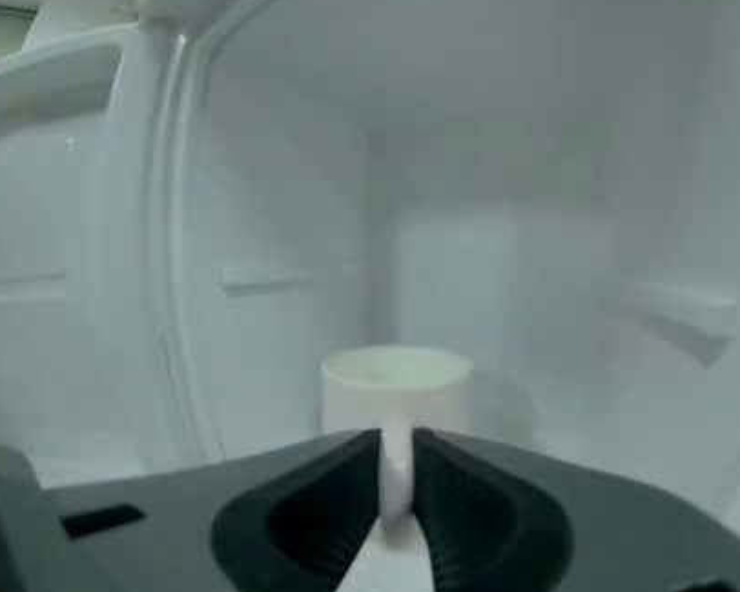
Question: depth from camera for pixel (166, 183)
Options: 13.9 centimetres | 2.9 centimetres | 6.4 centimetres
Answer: 13.9 centimetres

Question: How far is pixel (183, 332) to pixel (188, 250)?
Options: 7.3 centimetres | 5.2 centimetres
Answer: 5.2 centimetres

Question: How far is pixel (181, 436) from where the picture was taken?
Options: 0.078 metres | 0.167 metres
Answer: 0.167 metres

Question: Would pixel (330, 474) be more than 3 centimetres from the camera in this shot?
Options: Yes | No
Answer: Yes

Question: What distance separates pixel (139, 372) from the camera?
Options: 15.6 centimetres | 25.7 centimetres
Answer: 15.6 centimetres

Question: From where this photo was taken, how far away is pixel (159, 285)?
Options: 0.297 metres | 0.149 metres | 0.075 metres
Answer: 0.149 metres

